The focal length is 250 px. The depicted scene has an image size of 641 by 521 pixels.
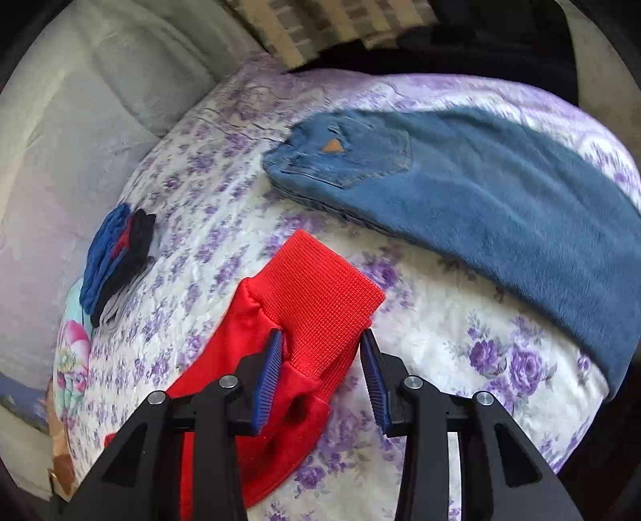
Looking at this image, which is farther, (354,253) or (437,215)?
(354,253)

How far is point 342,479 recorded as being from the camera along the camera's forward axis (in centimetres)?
9.3

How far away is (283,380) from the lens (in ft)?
0.341

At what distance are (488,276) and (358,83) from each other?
431mm

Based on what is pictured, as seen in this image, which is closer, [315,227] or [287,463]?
[287,463]

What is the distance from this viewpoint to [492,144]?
131 millimetres

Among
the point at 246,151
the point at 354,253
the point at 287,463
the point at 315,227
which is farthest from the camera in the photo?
the point at 246,151

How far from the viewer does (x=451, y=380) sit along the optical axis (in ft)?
0.331

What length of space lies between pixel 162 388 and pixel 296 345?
22.1 centimetres

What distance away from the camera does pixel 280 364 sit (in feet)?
0.343

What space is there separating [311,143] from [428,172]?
142 millimetres

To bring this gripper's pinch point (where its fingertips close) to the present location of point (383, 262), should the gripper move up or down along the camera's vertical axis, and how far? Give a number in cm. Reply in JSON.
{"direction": "up", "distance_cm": 4.3}

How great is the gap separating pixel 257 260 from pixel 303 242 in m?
0.104

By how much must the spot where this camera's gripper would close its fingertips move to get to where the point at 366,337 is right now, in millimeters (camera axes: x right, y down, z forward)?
(18, -8, -23)

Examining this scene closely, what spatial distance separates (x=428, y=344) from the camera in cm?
11.3

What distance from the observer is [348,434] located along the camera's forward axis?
108mm

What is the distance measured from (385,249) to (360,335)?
2.51 inches

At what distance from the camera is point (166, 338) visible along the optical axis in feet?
0.843

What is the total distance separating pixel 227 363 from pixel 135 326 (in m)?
0.350

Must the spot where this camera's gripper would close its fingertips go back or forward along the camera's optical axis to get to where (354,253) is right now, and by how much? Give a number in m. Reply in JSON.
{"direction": "forward", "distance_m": 0.035}

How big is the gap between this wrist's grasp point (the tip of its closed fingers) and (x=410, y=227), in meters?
0.079

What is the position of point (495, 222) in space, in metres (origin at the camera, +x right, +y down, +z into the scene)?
(0.091, -0.027, 0.104)

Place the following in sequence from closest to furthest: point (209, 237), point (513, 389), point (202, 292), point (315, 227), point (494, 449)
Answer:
point (494, 449) → point (513, 389) → point (315, 227) → point (202, 292) → point (209, 237)

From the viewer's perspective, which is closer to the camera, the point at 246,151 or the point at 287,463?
the point at 287,463

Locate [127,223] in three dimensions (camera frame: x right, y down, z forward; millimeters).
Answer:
(-427, -108, 407)

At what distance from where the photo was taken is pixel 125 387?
0.263 metres

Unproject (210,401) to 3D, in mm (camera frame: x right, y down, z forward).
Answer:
(-35, 40, 64)
